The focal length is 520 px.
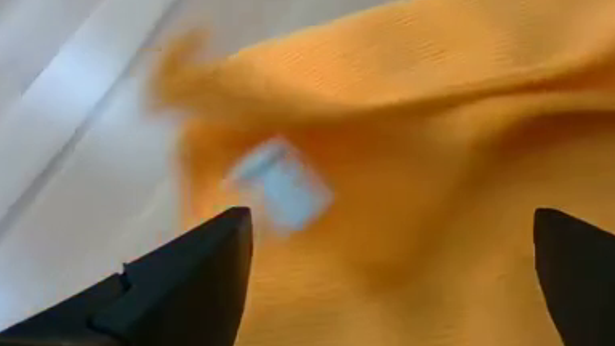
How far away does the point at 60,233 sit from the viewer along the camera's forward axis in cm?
19.0

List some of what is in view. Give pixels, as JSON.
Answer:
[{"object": "white label", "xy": [281, 186]}]

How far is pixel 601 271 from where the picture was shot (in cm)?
7.9

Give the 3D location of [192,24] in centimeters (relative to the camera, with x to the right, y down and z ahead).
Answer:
(-4.6, -6.0, 21.0)

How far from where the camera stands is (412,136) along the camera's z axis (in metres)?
0.138

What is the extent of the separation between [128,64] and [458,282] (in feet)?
0.509

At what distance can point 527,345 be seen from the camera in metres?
0.121

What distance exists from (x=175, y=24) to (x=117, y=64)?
29mm

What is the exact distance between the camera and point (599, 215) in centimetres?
12.7

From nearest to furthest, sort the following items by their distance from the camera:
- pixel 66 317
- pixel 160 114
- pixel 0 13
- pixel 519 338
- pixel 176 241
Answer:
pixel 66 317
pixel 176 241
pixel 519 338
pixel 160 114
pixel 0 13

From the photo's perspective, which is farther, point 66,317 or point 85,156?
point 85,156

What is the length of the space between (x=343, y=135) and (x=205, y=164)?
1.69 inches

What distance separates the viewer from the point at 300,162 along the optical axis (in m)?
0.144

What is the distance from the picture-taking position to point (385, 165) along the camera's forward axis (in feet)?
0.458

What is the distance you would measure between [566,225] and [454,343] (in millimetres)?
47

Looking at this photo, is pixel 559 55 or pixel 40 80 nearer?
pixel 559 55

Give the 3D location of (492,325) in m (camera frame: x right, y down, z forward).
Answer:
(0.045, 0.037, 0.125)

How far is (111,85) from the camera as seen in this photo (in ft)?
0.694
